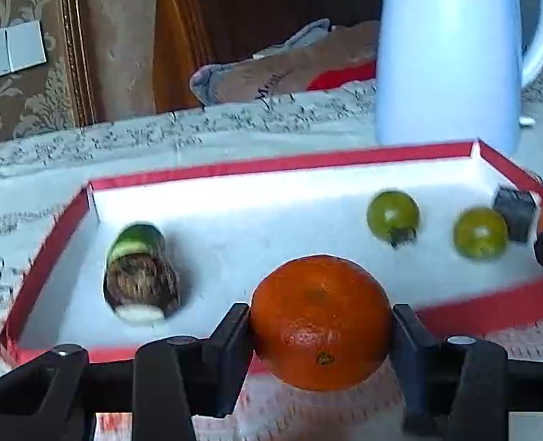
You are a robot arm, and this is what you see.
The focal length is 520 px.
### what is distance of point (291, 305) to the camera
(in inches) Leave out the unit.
5.6

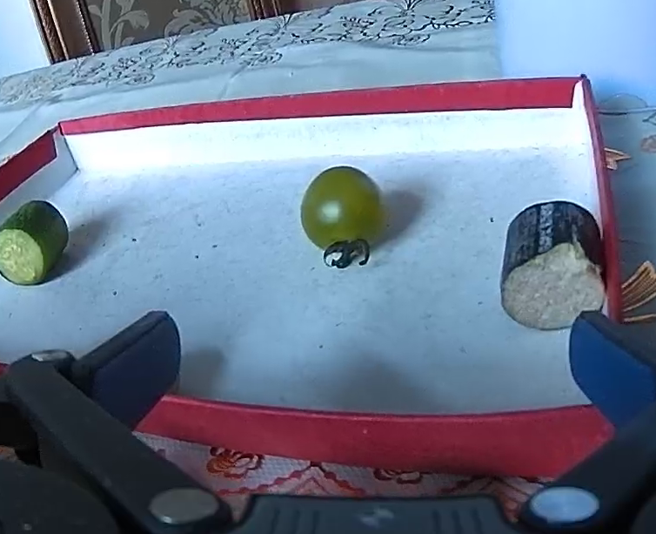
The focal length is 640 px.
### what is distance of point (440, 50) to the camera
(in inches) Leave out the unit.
17.5

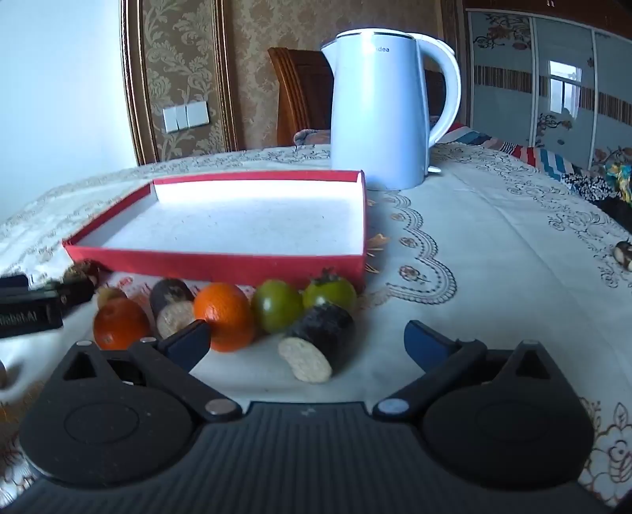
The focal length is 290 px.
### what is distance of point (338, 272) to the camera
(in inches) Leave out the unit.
8.1

